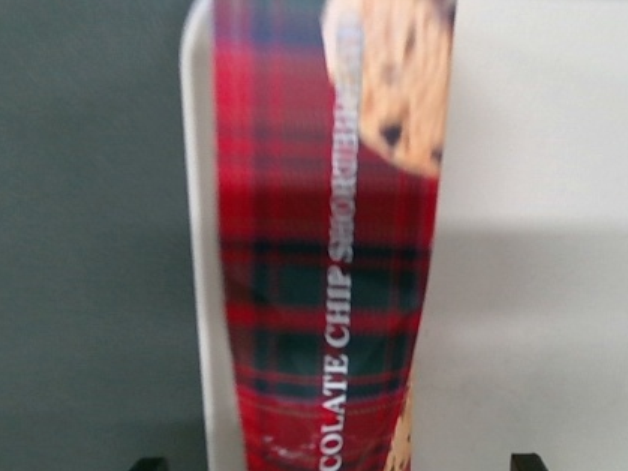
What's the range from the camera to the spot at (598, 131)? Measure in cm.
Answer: 18cm from the camera.
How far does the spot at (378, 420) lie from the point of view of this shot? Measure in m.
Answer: The spot at (378, 420) sits about 0.13m away.
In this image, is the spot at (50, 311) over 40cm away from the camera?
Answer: No.
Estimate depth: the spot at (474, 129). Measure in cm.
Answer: It's about 18cm away.
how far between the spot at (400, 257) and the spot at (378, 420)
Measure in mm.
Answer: The distance is about 39mm.
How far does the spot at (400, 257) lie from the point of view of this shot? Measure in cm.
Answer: It's about 12cm away.
